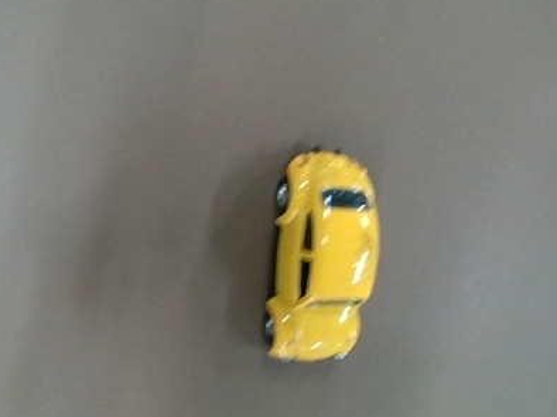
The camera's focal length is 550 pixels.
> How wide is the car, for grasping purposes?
49 mm or so.
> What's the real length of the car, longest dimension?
It's about 103 mm long.
